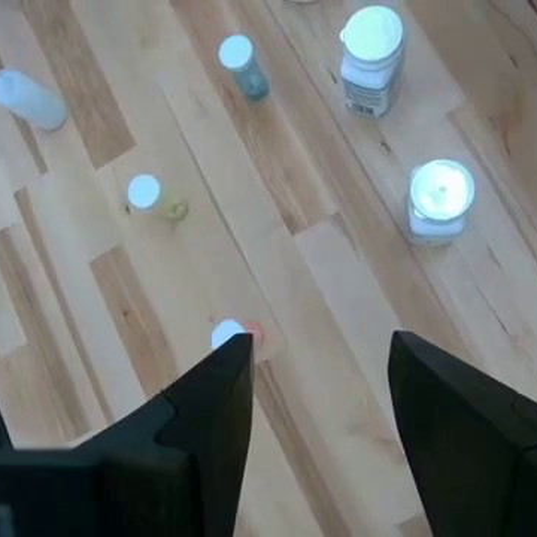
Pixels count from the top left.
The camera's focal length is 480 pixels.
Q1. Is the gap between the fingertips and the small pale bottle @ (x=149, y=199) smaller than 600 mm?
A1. yes

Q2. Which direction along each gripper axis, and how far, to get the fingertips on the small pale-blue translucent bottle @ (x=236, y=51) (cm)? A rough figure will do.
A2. 4 left, then 8 up, then 30 forward

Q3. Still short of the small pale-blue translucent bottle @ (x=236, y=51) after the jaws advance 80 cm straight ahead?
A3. no

